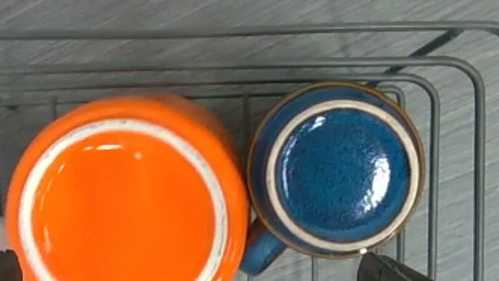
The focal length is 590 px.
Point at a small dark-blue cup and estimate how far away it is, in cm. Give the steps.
Position in the image: (335, 169)
Edges: (248, 174), (421, 187)
Apparent span = √((421 - 248)² + (187 - 174)²) = 173 px
True span ≈ 5.7 cm
Distance = focal length × true span / apparent span = 590 × 5.7 / 173 = 19.4 cm
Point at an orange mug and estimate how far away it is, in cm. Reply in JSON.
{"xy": [130, 207], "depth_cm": 19.8}
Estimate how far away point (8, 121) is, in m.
0.30
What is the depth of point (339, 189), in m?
0.20
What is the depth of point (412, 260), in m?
0.30
